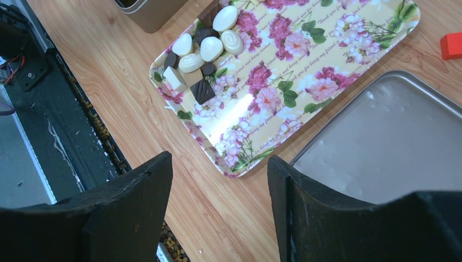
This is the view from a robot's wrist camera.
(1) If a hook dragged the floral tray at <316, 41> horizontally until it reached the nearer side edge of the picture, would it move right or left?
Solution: right
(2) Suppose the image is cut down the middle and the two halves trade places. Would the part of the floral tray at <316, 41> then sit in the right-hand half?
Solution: no
